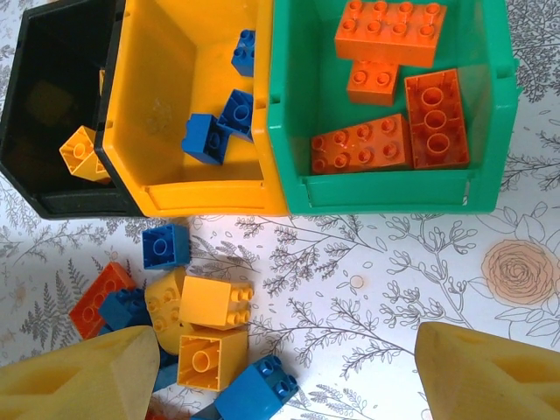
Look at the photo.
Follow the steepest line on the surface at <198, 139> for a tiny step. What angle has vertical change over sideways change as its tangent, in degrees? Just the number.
3
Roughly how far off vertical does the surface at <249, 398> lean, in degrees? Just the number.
89
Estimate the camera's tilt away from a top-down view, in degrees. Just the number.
23
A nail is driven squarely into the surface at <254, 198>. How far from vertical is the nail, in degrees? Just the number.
45
